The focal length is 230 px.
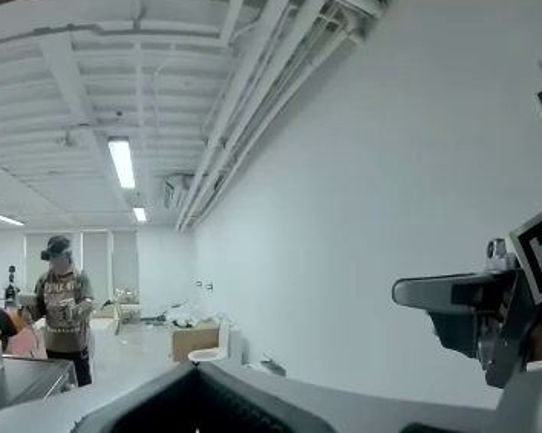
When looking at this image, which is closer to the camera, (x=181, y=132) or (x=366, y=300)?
(x=366, y=300)

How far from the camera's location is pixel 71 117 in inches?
62.77

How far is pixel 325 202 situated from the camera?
150.6cm

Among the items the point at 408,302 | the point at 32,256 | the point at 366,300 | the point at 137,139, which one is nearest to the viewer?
the point at 408,302

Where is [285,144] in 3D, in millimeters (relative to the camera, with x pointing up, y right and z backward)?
(580, 130, -1926)

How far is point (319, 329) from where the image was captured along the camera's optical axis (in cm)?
145.7

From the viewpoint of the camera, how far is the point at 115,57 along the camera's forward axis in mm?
1258

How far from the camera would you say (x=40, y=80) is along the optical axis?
43.16 inches

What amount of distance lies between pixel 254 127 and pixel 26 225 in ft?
15.25

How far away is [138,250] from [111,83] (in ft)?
11.79

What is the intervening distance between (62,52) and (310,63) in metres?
1.49

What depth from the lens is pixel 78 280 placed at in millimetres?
1342

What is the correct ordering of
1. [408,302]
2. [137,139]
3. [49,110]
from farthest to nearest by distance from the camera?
[137,139] > [49,110] > [408,302]

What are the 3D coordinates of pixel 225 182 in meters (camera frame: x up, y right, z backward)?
(0.443, -0.564, -2.975)

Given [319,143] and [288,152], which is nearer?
[319,143]

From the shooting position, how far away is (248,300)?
97.84 inches

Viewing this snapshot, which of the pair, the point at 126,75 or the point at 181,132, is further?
the point at 181,132

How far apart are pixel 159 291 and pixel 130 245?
1.17 meters

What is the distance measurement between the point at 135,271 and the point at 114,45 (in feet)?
13.63

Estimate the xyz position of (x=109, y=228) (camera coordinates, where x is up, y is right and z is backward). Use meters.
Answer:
(-0.179, -3.291, -4.019)

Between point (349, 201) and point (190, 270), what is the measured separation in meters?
4.10

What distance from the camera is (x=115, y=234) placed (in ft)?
13.31

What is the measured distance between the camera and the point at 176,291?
4.36 m
